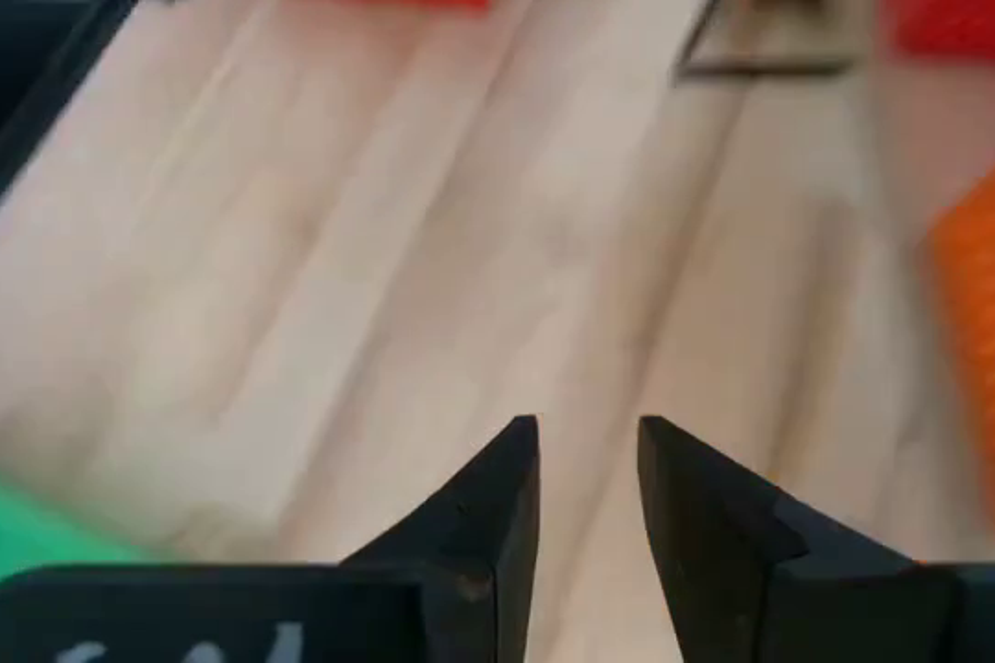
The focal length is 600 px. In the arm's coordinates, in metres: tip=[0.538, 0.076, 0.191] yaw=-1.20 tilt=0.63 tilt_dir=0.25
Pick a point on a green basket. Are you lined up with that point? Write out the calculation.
Green basket: pixel (13, 535)
Going straight down, the gripper lands at: (530, 477)
Error right in the image ≈ -0.229 m
Error up in the image ≈ -0.029 m
Image right, in the arm's axes = (cos(yaw), sin(yaw)) = (cos(-1.20), sin(-1.20)) = (0.362, -0.932)
Image up, in the arm's axes = (-sin(yaw), cos(yaw)) = (0.932, 0.362)
Move = error right × image right + error up × image up = -0.229 × (0.362, -0.932) + (-0.029) × (0.932, 0.362) = (-0.110, 0.203) m
Goal = tip + move = (0.538, 0.076) + (-0.110, 0.203) = (0.428, 0.279) m
Distance to move = √((-0.110)² + 0.203²) = 0.231 m
Lined up (within 0.02 m)? 0.231 ≥ 0.02, so no
